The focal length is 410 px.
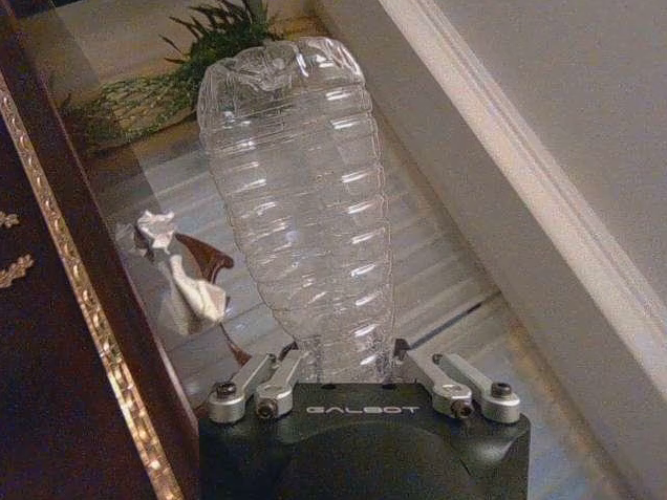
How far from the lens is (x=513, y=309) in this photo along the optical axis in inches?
112.98

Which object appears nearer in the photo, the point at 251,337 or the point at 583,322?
the point at 583,322

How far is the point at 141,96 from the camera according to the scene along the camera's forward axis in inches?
82.08

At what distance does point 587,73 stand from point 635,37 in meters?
0.221

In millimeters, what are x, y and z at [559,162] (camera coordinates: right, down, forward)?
(1129, -435, 2050)

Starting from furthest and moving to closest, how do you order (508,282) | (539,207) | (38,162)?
(508,282)
(539,207)
(38,162)

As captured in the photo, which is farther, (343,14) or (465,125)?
(343,14)

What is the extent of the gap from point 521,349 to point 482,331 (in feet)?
0.966

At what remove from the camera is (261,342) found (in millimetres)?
2580

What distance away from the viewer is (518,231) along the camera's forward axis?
7.185ft

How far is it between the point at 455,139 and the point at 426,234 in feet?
2.585

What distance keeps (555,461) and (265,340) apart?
199.7 centimetres

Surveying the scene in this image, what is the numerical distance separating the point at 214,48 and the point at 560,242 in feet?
6.539

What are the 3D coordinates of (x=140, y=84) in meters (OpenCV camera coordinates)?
(-0.995, -0.853, 2.088)

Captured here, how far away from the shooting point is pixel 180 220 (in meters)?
2.665

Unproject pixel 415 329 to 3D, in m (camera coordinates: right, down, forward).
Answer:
(0.543, 0.526, 2.709)

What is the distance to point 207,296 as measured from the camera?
53.0 centimetres

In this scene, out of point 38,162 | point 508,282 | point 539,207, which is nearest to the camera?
point 38,162

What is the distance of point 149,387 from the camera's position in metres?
0.296

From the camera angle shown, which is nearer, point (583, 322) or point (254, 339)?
point (583, 322)

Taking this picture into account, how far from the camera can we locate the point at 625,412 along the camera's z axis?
6.876ft

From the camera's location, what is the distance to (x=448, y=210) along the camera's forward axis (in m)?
2.790

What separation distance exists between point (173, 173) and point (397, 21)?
173.7 centimetres
